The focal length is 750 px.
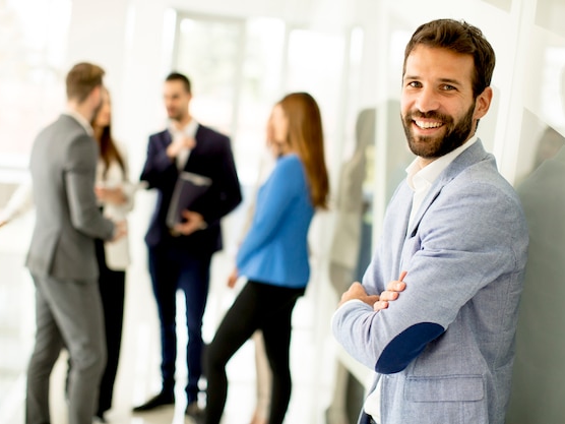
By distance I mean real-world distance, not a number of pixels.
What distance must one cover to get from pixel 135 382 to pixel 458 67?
10.6ft

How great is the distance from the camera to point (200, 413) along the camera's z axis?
376cm

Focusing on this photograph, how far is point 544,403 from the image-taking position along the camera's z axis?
1.51 m

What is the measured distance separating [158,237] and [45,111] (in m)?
1.24

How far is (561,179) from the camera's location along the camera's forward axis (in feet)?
4.80

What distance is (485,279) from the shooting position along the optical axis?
4.24ft

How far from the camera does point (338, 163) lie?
12.0 feet

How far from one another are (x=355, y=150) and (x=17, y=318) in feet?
6.40

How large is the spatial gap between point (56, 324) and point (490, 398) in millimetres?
2190

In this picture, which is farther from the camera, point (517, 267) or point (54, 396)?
point (54, 396)

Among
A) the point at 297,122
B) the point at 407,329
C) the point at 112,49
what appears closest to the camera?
the point at 407,329

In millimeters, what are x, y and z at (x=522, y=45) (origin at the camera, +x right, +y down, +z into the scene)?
(518, -359, 1600)

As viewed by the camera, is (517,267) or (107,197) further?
(107,197)

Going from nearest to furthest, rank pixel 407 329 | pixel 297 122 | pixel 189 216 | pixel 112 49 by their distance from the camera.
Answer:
pixel 407 329 < pixel 297 122 < pixel 189 216 < pixel 112 49

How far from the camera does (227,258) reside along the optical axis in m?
4.67

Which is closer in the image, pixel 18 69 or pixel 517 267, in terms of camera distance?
pixel 517 267

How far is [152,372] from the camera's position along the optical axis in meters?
4.25

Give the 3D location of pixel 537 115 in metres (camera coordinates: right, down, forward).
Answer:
(0.53, -0.20, 1.53)

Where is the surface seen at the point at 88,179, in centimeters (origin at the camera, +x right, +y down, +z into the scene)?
(-73, -12, 284)

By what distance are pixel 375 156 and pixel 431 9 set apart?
83 cm

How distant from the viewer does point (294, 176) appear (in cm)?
304

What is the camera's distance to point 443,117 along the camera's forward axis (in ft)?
4.68

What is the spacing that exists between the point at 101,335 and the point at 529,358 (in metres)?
2.00
